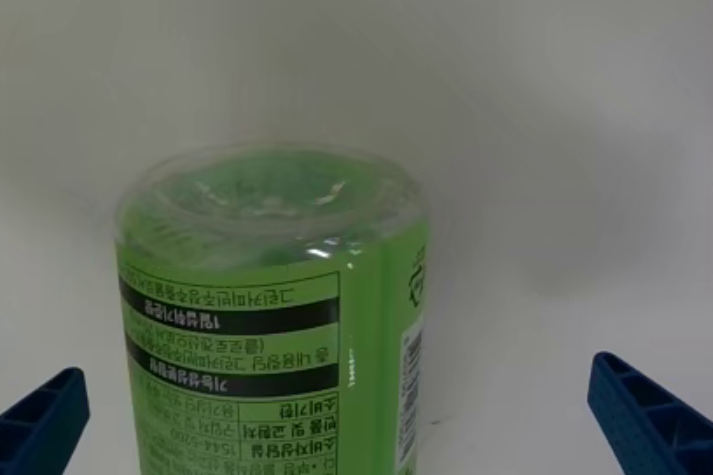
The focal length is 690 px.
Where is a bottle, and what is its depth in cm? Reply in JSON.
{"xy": [275, 446], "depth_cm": 12.2}
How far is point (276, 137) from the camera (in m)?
0.171
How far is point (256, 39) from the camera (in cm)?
16.4
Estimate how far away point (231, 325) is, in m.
0.114
